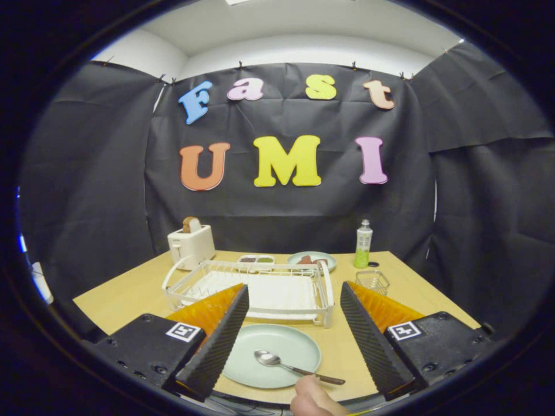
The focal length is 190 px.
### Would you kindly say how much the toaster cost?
Sorry, the photo can't show that.

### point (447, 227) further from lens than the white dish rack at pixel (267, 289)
Yes

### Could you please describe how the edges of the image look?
Dark and rounded, with fisheye distortion.

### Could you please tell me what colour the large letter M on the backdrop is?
Yellow.

